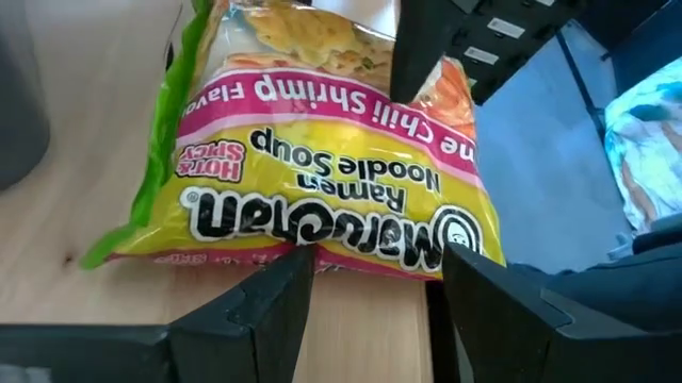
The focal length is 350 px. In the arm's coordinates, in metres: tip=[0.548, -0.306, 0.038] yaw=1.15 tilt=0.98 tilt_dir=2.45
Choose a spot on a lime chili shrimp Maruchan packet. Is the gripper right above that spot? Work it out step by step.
Lime chili shrimp Maruchan packet: at (321, 181)
Spot straight below the gripper: (372, 258)
Gap right in the image ≈ -0.020 m
Gap up in the image ≈ 0.021 m
Image right, in the arm's axes = (cos(yaw), sin(yaw)) = (cos(1.15), sin(1.15)) = (0.408, 0.913)
Image up, in the arm's axes = (-sin(yaw), cos(yaw)) = (-0.913, 0.408)
Move = gap right × image right + gap up × image up = -0.020 × (0.408, 0.913) + 0.021 × (-0.913, 0.408) = (-0.027, -0.010) m
Target = tip + move = (0.548, -0.306) + (-0.027, -0.010) = (0.521, -0.316) m
Length of the move = √((-0.027)² + (-0.010)²) = 0.029 m
Lined up (within 0.02 m)? 0.029 ≥ 0.02, so no
